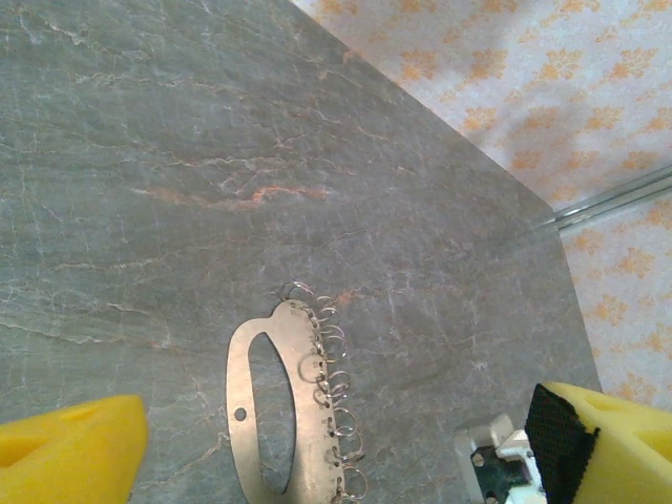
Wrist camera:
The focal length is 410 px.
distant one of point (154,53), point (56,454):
Point (154,53).
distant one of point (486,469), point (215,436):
Point (215,436).
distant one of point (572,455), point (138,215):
Point (138,215).
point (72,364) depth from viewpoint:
0.214 m.
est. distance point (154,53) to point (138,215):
0.144 m.
